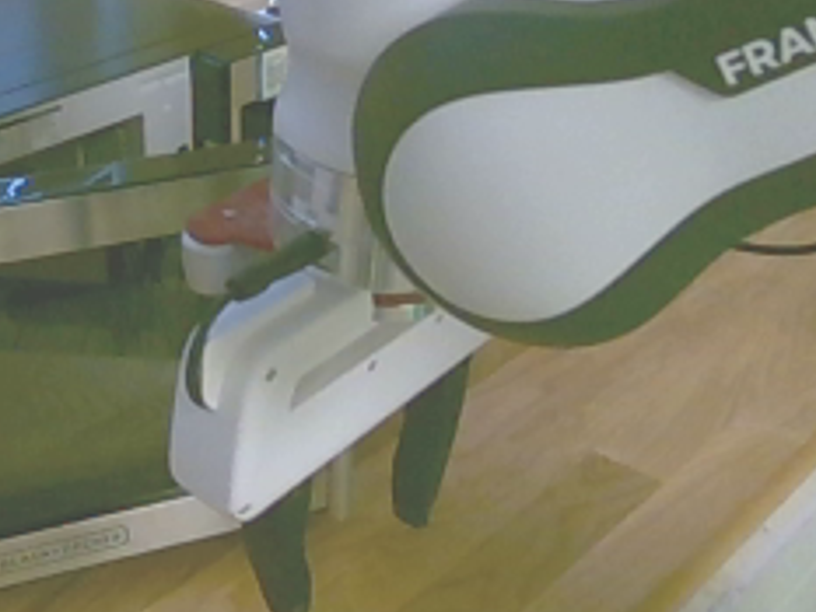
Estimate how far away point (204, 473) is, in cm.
50.2
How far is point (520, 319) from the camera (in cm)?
37.2
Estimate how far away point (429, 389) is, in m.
0.61
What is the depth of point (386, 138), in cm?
37.9
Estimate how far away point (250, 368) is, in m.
0.48
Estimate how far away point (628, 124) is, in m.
0.34
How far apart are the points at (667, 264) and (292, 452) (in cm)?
20.4
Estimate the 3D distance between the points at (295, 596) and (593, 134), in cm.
30.2
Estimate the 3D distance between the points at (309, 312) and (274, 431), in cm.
4.5
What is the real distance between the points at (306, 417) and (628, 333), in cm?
16.7
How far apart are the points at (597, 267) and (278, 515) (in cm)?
23.6
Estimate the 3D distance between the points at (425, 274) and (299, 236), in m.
0.13
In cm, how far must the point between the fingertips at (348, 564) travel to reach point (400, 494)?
4.3
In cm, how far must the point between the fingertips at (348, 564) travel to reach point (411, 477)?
4.9
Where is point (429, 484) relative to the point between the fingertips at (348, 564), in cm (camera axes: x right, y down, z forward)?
3.7, -3.5, 0.6
